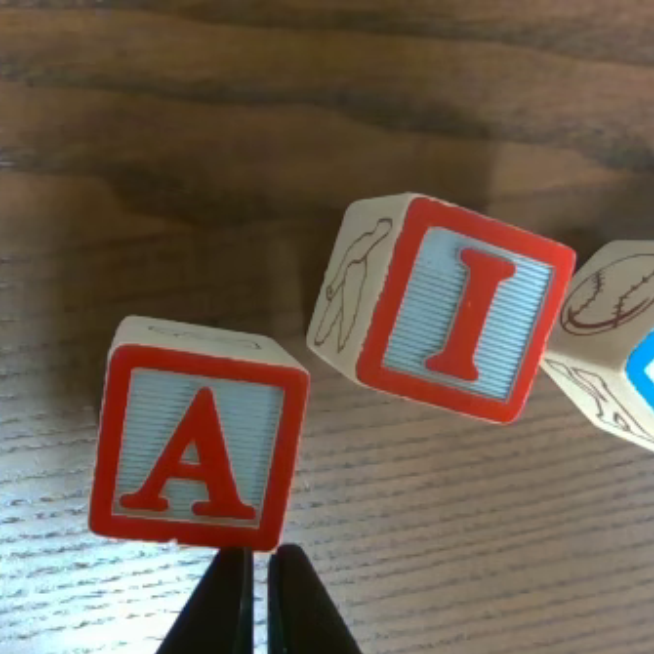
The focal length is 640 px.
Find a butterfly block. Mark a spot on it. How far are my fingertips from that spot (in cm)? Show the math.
Where the fingertips would meet: at (251, 576), depth ≈ 9.5 cm
Butterfly block: at (205, 387), depth ≈ 9.2 cm
Ahead = object depth - fingertip depth = 9.2 - 9.5 = -0.3 cm
Right of the fingertips ≈ -0.6 cm
Down from the fingertips ≈ -2.9 cm
Straight-line distance = √(ahead² + right² + down²) = √((-0.3)² + (-0.6)² + (-2.9)²) = 3.0 cm
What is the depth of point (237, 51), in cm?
11.2
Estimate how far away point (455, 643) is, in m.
0.14
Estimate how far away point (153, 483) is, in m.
0.09
